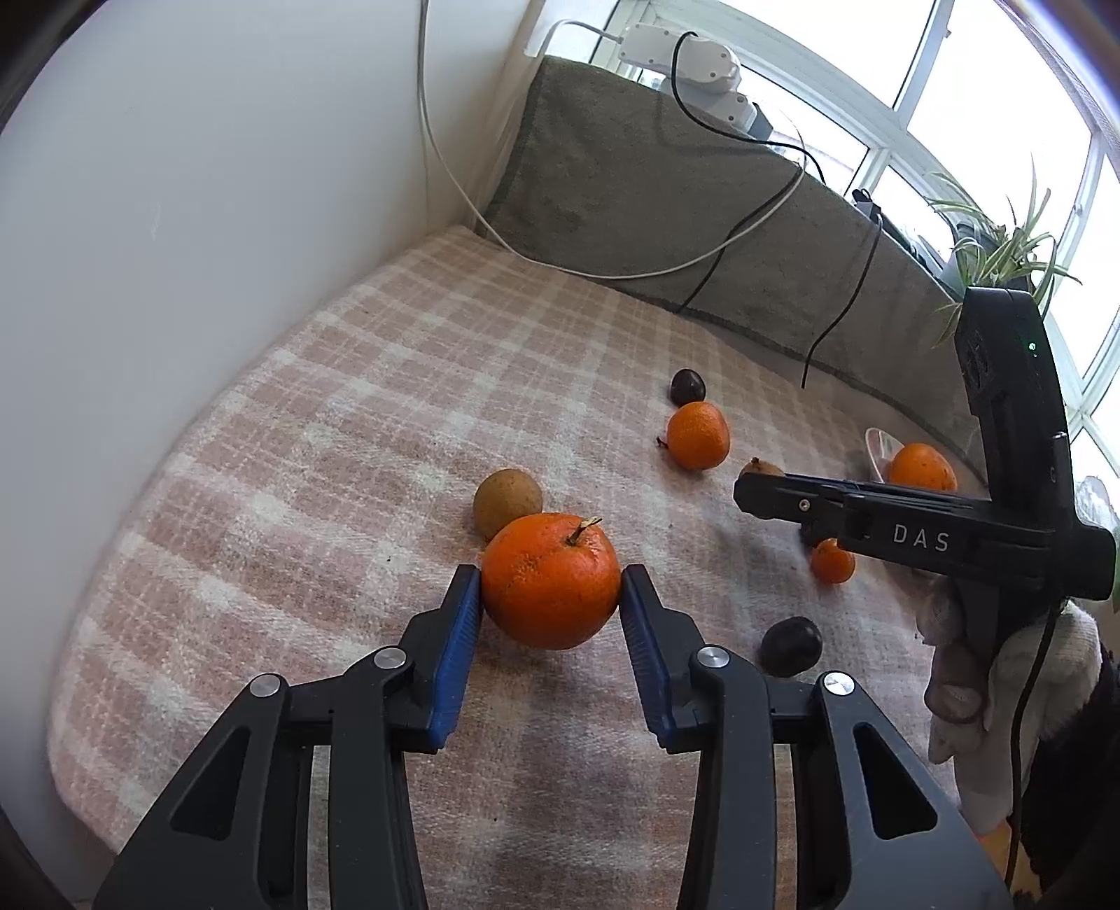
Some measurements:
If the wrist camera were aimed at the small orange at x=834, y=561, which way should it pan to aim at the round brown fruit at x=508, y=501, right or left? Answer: Left
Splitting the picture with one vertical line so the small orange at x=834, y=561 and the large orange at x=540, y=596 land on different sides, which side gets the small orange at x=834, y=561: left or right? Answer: Right
